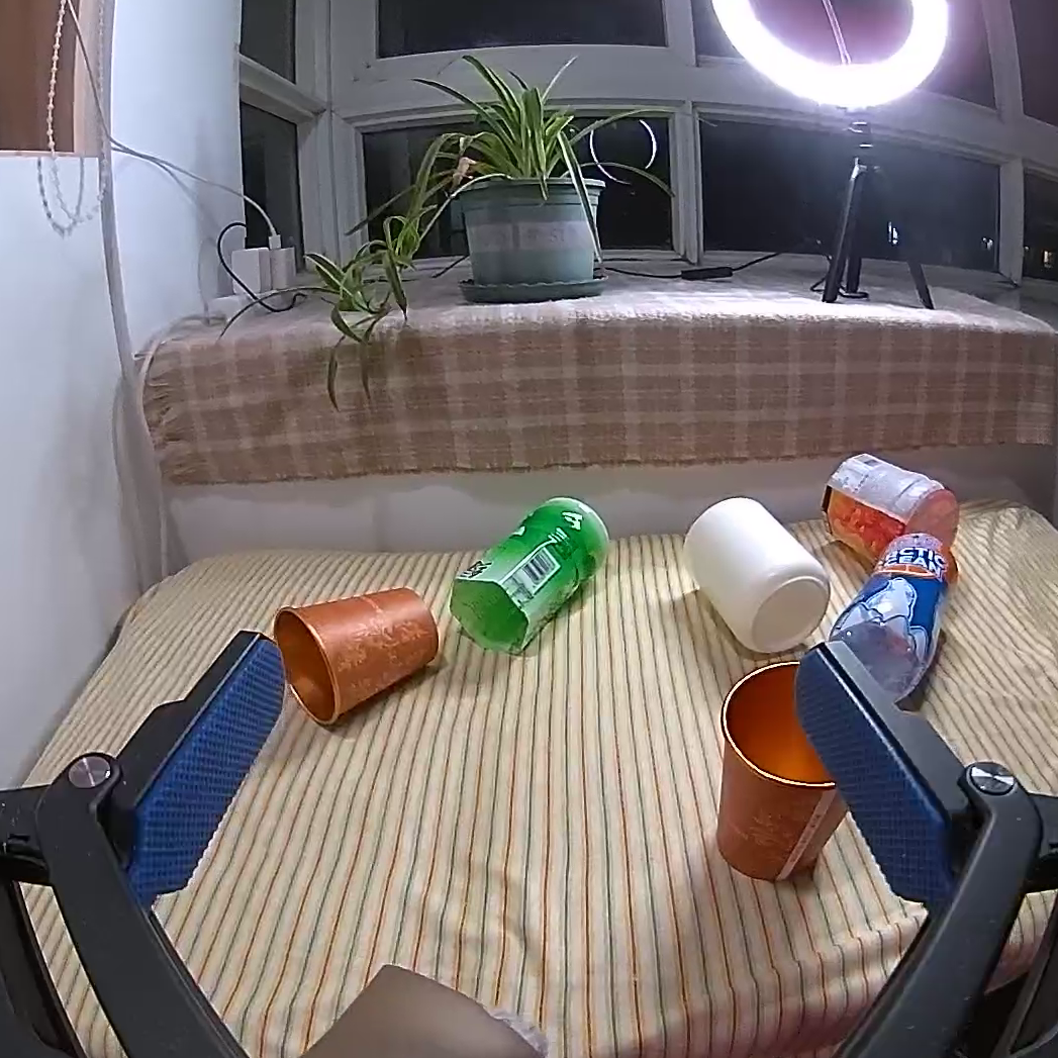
Query: Tap the red-orange cup at 781,805 on its side nearest the green bottle at 529,573. Does it scoot right or left as the camera sees it?
Result: Right.
Query: If the camera's far clipping plane were pulled steadily inward, which of the red-orange cup at 781,805 or the white cup at 759,577 would get clipped first?
Result: The white cup.
Query: If you scanned the image starting at its right edge, which would you reach last, the red-orange cup at 781,805 or the green bottle at 529,573?
Result: The green bottle.
Query: In a depth visualization where nearer surfaces are drawn brighter, which would appear darker, the green bottle at 529,573 or the red-orange cup at 781,805?
Result: The green bottle.
